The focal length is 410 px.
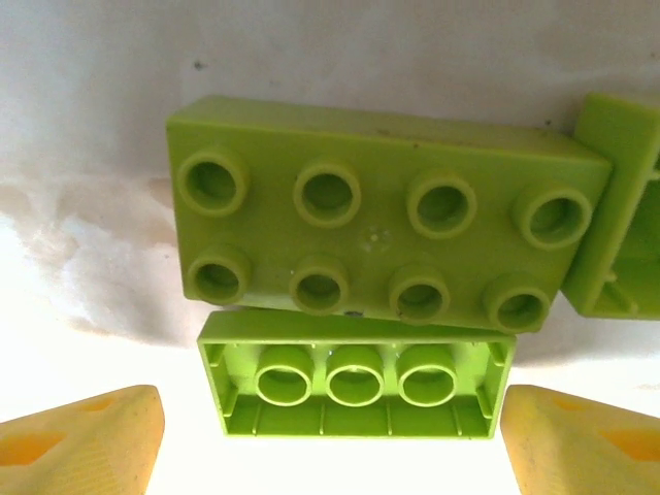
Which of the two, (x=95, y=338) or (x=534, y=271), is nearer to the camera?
(x=534, y=271)

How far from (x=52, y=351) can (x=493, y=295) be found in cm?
10.9

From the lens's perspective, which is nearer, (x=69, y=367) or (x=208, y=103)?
(x=208, y=103)

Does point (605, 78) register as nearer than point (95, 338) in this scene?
Yes

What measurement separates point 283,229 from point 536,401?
61 millimetres

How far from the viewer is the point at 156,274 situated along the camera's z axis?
0.09 meters

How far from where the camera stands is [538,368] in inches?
3.98

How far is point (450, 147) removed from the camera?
56 millimetres

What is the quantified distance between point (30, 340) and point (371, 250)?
0.10 m

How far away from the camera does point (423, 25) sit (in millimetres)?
65

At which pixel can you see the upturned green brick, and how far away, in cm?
[357, 385], 9.2 cm

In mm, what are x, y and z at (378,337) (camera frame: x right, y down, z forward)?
(10, 17, 80)

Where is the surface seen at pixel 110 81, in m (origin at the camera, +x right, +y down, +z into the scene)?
(-0.039, -0.030, 0.072)

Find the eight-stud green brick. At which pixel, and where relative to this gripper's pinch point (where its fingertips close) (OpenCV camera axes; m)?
(382,248), offset (0.007, -0.036, -0.031)

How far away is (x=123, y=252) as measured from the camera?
0.09m

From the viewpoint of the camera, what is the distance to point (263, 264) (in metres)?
0.07

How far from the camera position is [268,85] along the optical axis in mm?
71

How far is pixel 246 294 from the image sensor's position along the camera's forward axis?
2.66 inches

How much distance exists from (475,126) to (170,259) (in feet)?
0.22
